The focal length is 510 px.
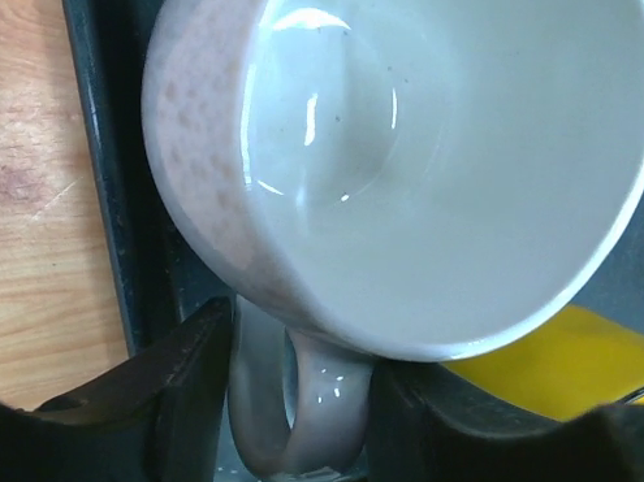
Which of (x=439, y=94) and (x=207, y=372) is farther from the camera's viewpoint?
(x=439, y=94)

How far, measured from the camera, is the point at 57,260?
0.144 meters

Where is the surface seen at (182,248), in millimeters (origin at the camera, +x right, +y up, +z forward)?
(-43, -2, 155)

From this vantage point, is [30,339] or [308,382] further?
[30,339]

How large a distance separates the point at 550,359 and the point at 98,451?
117 millimetres

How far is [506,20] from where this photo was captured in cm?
11.1

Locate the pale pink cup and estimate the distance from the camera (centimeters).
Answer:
(429, 133), 13.5 centimeters

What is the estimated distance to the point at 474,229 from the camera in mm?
118

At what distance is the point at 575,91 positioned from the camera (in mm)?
107

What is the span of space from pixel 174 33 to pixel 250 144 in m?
0.029

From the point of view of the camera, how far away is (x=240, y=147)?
75 mm

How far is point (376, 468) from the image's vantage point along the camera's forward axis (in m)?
0.105

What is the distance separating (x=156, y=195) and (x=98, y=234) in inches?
0.81

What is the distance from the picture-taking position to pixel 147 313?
0.458 feet

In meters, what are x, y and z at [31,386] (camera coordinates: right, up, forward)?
(-0.090, -0.045, 0.151)

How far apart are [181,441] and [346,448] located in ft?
0.145

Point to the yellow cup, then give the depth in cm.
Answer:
(573,347), 13.4 cm

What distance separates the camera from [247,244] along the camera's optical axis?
0.084 meters

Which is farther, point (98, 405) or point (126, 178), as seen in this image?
point (126, 178)
